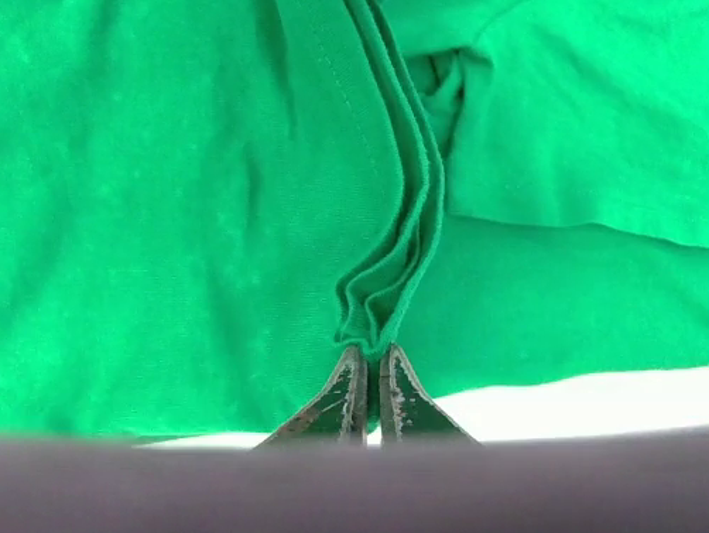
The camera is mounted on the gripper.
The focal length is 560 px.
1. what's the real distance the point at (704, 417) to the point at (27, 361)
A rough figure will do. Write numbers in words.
Thirty-one centimetres.
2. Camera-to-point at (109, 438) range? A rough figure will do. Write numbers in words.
Twenty centimetres.
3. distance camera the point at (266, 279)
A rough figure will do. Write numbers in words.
Twenty centimetres.
